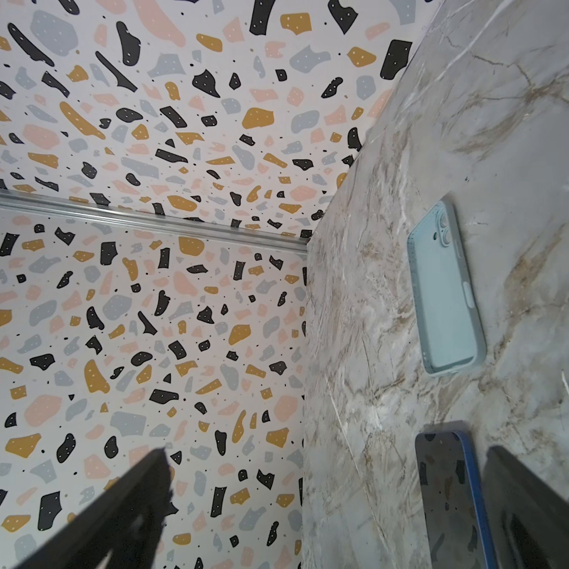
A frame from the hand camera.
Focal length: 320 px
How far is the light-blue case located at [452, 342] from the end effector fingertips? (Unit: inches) Looks like 8.6in.
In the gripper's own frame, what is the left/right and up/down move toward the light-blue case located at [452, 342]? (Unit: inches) Go 4.3in right and 3.3in down.
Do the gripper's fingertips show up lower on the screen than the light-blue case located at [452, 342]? Yes.
